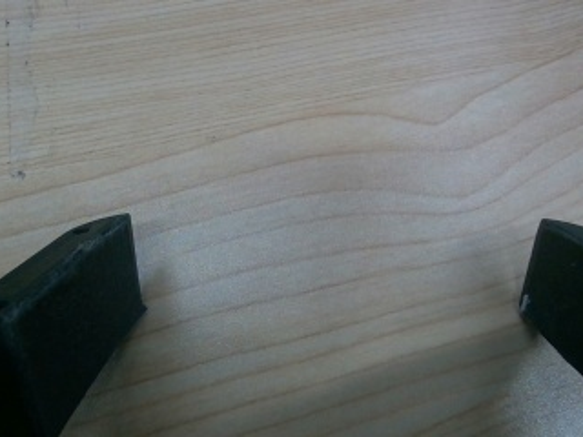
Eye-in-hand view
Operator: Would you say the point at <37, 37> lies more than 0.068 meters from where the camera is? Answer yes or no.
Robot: yes
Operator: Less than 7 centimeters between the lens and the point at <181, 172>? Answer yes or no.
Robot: no
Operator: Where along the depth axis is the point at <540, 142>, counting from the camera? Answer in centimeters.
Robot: roughly 11.6 centimeters
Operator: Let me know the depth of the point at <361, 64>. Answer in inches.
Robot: roughly 5.1 inches
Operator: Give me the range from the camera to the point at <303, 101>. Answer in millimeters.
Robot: roughly 123 millimeters
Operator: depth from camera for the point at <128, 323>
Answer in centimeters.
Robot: roughly 8.7 centimeters
